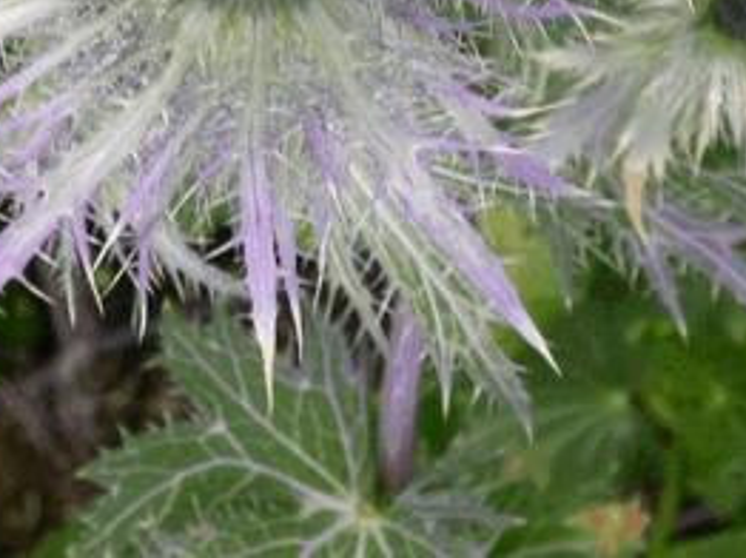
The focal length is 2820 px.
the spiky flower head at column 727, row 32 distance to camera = 40.2 cm
